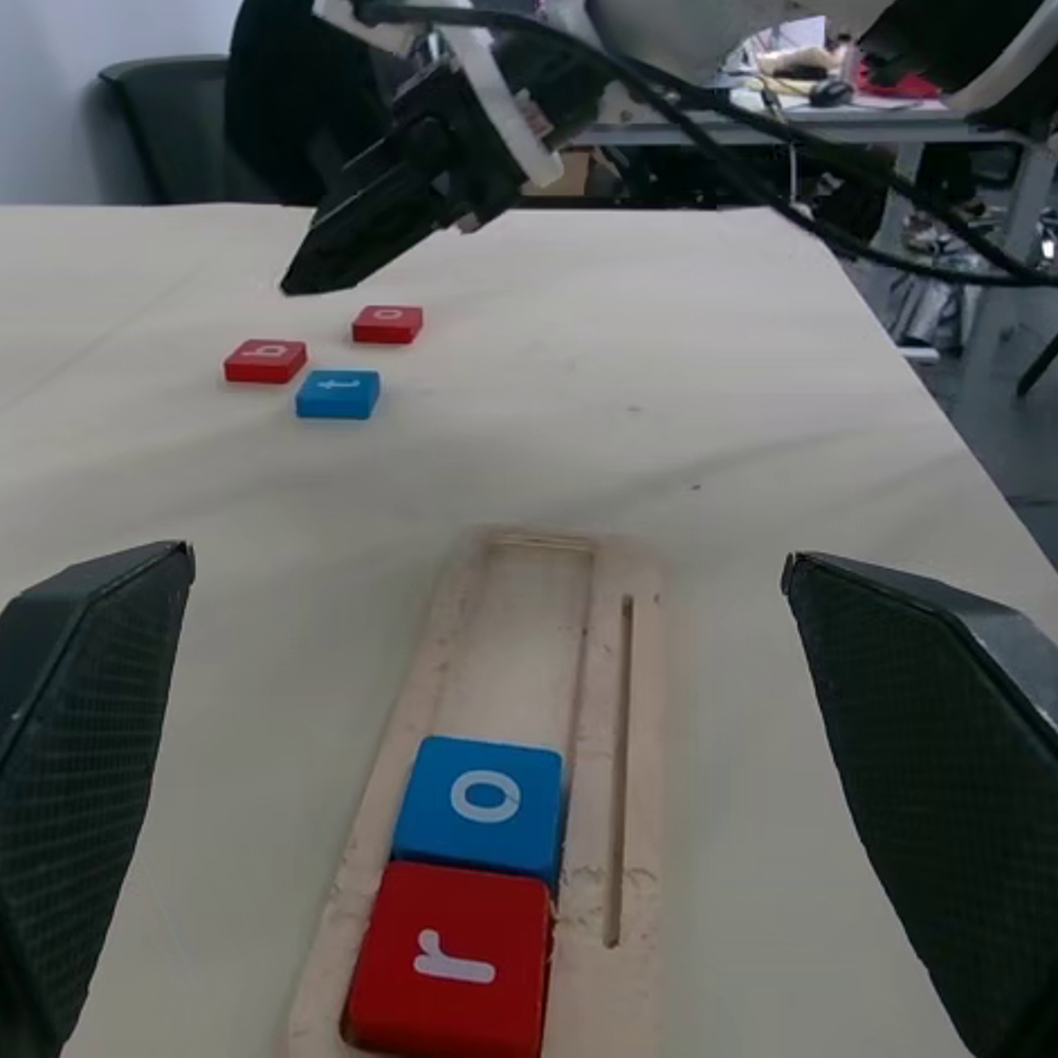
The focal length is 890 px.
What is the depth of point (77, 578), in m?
0.082
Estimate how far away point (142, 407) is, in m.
0.374
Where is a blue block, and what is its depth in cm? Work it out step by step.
Location: (481, 809)
Endpoints: (406, 792), (563, 822)
Size in the image = sqrt((563 - 406)^2 + (822 - 792)^2) = 160 px
True size ≈ 3.0 cm
Depth = focal length * true size / size in the image = 890 * 3.0 / 160 = 16.7 cm
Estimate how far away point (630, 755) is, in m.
0.181
